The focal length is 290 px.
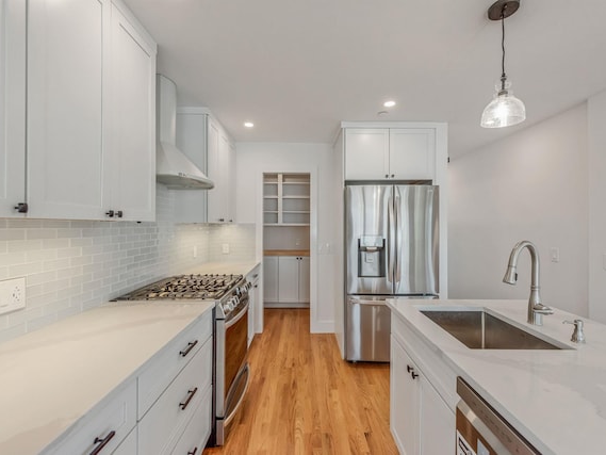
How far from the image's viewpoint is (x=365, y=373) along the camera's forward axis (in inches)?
106

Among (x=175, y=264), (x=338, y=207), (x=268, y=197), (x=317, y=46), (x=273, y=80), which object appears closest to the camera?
(x=317, y=46)

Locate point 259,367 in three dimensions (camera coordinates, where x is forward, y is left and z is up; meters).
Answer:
(2.76, 0.42, -1.34)

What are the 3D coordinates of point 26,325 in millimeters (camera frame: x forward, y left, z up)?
(1176, 1130, -400)

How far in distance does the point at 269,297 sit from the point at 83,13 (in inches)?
165

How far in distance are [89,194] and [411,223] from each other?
8.32 feet

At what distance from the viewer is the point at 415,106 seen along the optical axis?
2.54 m

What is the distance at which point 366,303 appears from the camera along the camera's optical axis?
2.83 metres

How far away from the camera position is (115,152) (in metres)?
1.35

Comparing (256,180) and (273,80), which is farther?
(256,180)

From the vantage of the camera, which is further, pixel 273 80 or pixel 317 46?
pixel 273 80

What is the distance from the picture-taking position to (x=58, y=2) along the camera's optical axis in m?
1.01

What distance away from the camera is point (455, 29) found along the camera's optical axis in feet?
5.03

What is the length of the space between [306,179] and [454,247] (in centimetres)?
268

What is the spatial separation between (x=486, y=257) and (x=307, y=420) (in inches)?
123

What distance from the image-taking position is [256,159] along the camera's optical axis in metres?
3.66

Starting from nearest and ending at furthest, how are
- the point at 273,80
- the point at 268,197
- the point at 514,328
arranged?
the point at 514,328
the point at 273,80
the point at 268,197

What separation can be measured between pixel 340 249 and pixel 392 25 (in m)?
2.05

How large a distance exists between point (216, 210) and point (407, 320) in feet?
6.73

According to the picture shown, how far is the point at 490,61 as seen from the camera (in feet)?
6.00

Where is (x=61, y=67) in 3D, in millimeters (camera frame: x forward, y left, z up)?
(1034, 868, 574)

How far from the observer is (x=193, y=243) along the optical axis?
3.03 m

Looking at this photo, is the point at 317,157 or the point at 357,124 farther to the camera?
the point at 317,157
